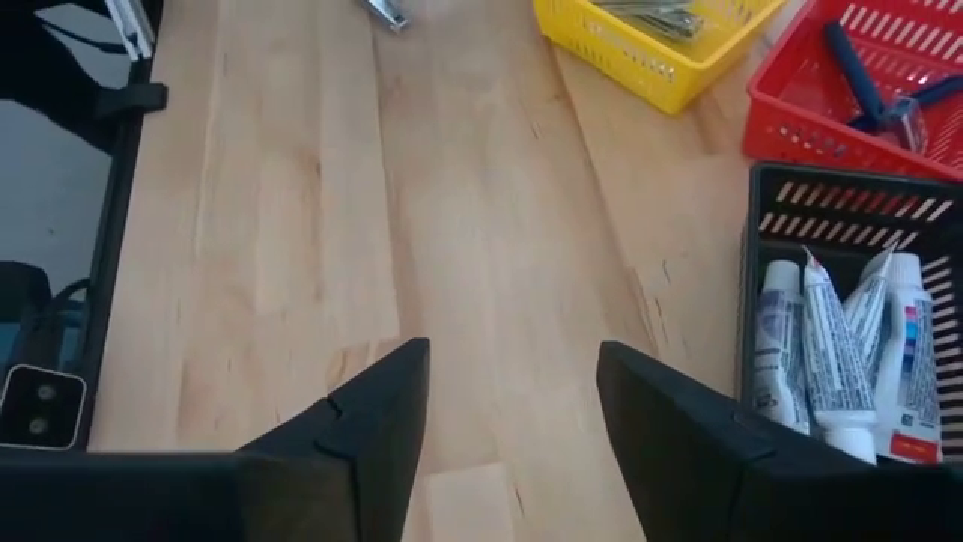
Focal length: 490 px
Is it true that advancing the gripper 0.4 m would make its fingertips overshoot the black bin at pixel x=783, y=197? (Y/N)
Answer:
Y.
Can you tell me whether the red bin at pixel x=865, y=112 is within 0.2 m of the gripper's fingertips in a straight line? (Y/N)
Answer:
N.
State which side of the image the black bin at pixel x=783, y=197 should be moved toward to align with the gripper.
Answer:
left
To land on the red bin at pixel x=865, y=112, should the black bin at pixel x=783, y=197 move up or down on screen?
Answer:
up
